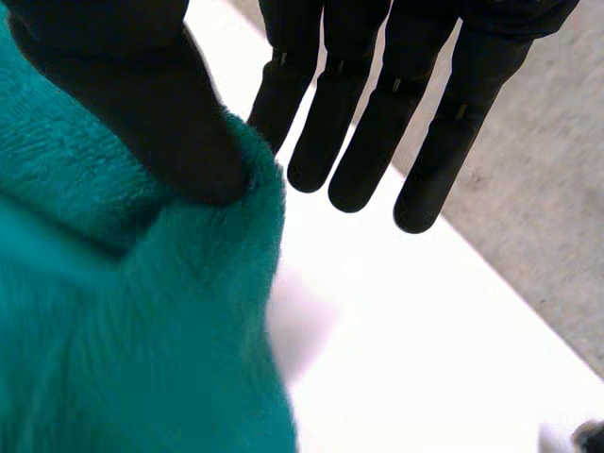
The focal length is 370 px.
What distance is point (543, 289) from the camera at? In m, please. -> around 0.524 meters
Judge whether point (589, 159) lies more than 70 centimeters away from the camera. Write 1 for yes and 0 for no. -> 0
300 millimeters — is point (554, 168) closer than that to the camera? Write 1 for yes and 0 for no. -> 0
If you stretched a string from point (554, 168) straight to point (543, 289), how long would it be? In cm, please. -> around 17.0 centimeters
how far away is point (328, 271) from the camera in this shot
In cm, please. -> around 29.5 centimeters
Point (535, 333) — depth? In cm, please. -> around 47.2 centimeters
